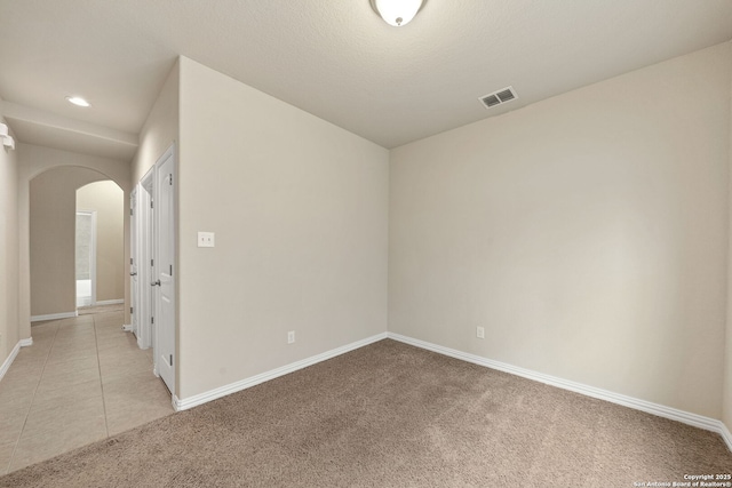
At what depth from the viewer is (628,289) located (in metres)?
2.34

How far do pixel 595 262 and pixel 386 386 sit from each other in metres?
2.11

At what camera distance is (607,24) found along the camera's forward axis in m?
1.84

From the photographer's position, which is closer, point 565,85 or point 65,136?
point 565,85

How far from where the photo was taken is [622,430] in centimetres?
203

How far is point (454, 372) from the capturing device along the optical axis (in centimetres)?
298

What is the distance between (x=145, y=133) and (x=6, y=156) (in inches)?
49.7

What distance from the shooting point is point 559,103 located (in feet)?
8.75

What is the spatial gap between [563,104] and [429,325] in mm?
2661

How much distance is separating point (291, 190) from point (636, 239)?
2.99 meters

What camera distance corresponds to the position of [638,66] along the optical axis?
7.42 ft

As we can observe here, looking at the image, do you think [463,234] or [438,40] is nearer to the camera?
[438,40]

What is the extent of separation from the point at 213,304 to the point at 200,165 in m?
1.12

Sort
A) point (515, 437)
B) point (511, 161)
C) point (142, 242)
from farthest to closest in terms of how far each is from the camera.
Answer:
point (142, 242)
point (511, 161)
point (515, 437)

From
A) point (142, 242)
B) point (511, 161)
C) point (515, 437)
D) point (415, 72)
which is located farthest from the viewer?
point (142, 242)

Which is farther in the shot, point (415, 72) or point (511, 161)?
point (511, 161)

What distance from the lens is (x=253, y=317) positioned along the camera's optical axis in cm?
264

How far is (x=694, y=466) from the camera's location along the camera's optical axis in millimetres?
1688

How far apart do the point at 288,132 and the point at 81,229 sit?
21.4ft

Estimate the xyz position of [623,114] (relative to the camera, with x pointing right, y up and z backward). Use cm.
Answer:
(208, 104, -236)

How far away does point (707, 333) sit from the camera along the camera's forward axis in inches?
80.3

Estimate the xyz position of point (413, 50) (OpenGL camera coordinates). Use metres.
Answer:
(0.34, 1.39, -2.11)

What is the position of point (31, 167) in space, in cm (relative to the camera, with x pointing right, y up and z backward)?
(-420, 96, -367)
